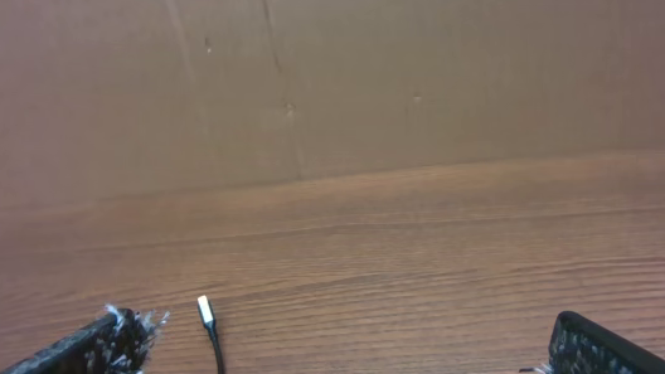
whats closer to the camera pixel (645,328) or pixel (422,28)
Pixel (645,328).
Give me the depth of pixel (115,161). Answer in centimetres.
That's 71.0 centimeters.
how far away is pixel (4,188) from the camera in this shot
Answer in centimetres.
Looks like 77.7 centimeters.
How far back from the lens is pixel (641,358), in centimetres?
I'd estimate 6.8 centimeters.
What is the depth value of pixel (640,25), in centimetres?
49.4 centimeters.
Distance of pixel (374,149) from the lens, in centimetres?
It's roughly 62.5 centimeters from the lens.
